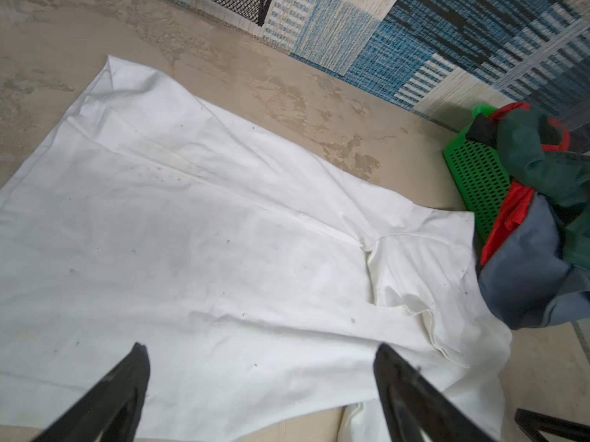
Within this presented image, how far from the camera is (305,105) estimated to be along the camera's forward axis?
44.5 cm

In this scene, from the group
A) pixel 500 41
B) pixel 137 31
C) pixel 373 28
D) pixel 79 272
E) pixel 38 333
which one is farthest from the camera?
pixel 500 41

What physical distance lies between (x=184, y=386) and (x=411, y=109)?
71.6 centimetres

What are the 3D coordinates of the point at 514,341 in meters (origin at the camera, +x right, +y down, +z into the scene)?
(0.367, 0.191, 0.483)

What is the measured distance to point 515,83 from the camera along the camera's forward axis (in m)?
0.624

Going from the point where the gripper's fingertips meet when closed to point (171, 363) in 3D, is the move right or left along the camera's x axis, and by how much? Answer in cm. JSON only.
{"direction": "left", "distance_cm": 9.9}

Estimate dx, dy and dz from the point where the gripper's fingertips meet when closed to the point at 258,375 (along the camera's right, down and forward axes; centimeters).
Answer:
(-2.4, 9.7, 15.5)

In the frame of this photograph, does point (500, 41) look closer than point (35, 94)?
No

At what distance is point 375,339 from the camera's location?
0.338 metres

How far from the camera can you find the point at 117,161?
24.9 centimetres

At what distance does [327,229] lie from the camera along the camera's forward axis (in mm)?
359

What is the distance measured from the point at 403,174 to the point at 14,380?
0.581 meters

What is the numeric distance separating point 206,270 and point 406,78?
0.587 m

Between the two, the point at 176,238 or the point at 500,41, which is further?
the point at 500,41

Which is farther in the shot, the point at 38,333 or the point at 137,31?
the point at 137,31

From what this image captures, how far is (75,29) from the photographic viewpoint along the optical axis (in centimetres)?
27.8

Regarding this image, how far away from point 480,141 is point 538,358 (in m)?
0.366

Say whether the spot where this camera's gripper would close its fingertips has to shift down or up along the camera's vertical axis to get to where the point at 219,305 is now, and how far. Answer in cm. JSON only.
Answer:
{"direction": "down", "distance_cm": 3.4}

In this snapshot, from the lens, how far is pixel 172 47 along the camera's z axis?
1.128 ft

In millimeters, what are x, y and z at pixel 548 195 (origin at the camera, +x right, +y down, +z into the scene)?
(392, -39, 448)

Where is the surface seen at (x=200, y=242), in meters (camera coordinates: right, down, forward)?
(-0.107, 0.023, 0.264)

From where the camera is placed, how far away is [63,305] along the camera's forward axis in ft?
0.615

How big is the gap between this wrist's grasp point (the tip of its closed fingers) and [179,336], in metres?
0.171

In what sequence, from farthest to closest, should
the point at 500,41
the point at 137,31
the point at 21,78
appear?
the point at 500,41, the point at 137,31, the point at 21,78

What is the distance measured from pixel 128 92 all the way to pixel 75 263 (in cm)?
20.0

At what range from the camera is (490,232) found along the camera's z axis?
484 millimetres

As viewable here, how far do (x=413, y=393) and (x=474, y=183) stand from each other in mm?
583
